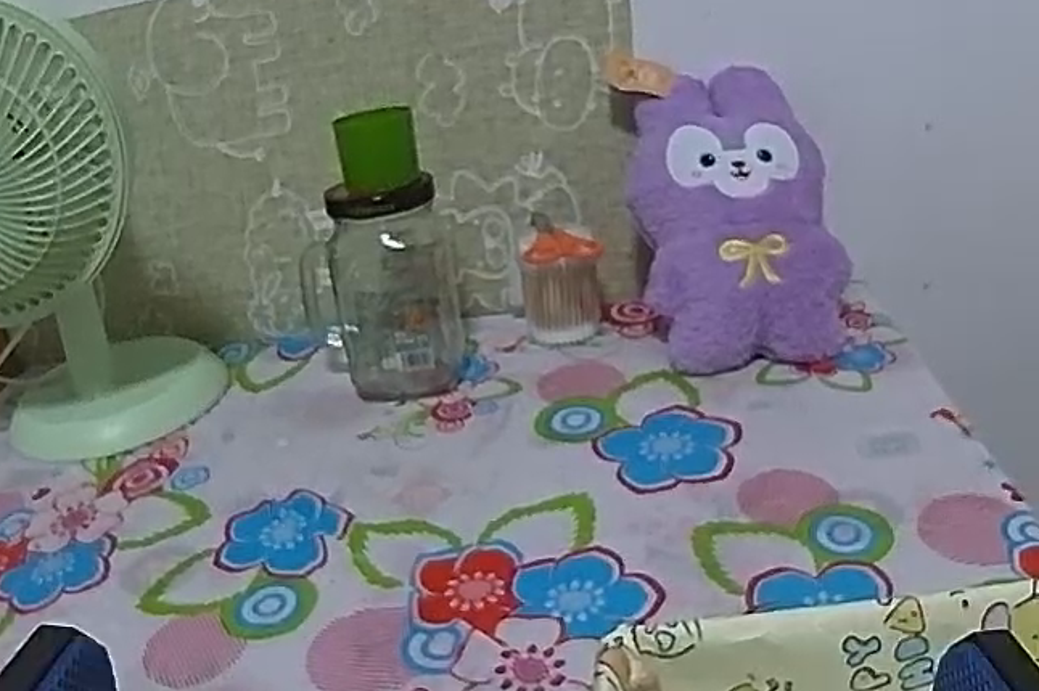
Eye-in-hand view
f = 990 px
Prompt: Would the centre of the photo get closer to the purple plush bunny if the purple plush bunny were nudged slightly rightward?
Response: No

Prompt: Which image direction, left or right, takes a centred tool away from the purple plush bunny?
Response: Left

